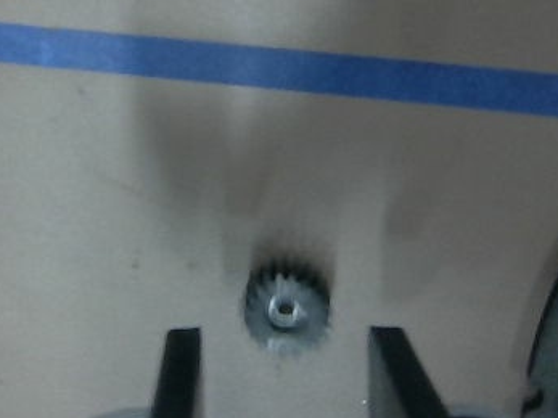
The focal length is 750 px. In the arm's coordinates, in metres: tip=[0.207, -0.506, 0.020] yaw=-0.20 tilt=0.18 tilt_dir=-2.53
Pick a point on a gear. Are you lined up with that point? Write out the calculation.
Gear: pixel (288, 295)
Going straight down, the gripper lands at: (290, 304)
Gap right in the image ≈ 0.000 m
Gap up in the image ≈ 0.002 m
Image right, in the arm's axes = (cos(yaw), sin(yaw)) = (cos(-0.20), sin(-0.20)) = (0.980, -0.199)
Image up, in the arm's axes = (-sin(yaw), cos(yaw)) = (0.199, 0.980)
Move = gap right * image right + gap up * image up = 0.000 * (0.980, -0.199) + 0.002 * (0.199, 0.980) = (0.000, 0.002) m
Goal = tip + move = (0.207, -0.506) + (0.000, 0.002) = (0.207, -0.504) m
Distance to move = sqrt(0.000^2 + 0.002^2) = 0.002 m
Lined up (within 0.02 m)? 0.002 < 0.02, so yes
